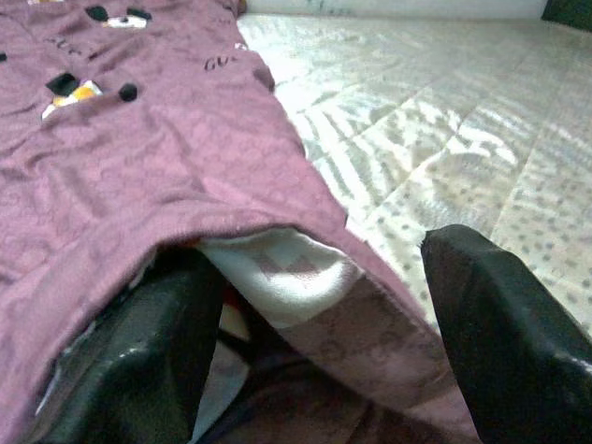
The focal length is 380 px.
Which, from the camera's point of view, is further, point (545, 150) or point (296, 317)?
point (545, 150)

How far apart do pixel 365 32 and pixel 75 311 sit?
1.150 m

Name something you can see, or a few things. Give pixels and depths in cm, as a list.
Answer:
- pale underside (279, 275): 7.8 cm

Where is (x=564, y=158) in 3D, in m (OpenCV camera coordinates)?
(0.327, -0.077, 0.460)

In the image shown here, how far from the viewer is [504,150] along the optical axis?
0.469 m

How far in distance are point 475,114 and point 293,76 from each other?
0.311m

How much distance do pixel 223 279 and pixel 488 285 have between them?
52 mm

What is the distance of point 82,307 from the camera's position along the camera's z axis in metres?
0.062

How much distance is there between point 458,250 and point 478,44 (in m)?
1.124

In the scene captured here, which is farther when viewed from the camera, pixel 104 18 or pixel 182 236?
pixel 104 18

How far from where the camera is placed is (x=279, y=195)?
305 millimetres

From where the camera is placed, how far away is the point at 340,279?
8.4 centimetres

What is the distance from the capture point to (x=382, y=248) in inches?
12.21

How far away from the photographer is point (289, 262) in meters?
0.078

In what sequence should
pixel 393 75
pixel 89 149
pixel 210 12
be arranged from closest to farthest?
pixel 89 149
pixel 393 75
pixel 210 12

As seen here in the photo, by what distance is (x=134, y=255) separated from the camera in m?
0.067

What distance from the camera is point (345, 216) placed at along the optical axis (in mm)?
295

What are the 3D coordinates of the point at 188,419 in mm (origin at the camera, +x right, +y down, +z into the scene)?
(-19, 35, 69)
